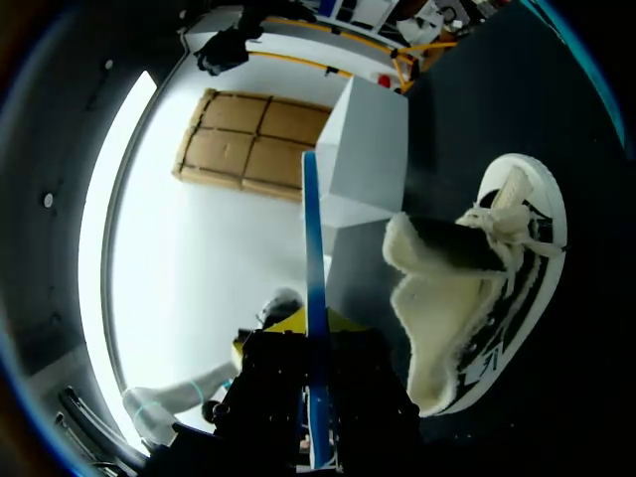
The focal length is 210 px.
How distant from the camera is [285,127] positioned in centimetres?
140.5

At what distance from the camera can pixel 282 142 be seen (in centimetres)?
139.8

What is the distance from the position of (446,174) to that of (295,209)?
1.318 m

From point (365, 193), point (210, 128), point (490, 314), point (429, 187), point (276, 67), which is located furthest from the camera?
point (276, 67)

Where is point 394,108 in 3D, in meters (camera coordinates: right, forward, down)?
(0.163, 0.371, -0.273)

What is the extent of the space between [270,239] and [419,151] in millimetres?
1287

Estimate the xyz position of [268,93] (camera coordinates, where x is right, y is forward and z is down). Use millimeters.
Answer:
(-425, 1488, -1232)

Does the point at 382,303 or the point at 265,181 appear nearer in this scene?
the point at 382,303

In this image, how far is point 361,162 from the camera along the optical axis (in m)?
0.349

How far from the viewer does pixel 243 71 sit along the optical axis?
4.775 ft

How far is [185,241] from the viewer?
1.370m

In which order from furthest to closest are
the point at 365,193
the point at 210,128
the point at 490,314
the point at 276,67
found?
the point at 276,67 → the point at 210,128 → the point at 365,193 → the point at 490,314

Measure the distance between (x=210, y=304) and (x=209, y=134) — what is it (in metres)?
1.286

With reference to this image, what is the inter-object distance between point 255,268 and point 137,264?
1.073 m

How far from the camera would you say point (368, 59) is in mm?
1434

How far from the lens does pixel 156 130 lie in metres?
1.320

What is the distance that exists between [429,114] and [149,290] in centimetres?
198.3

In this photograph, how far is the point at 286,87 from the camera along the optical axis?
1512 mm

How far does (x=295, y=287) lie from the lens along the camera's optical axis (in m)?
1.522

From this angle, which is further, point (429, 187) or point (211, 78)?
point (211, 78)

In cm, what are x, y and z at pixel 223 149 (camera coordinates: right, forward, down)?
(-68.5, 132.2, -62.6)

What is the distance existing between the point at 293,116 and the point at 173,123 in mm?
1110

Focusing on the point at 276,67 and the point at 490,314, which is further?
the point at 276,67
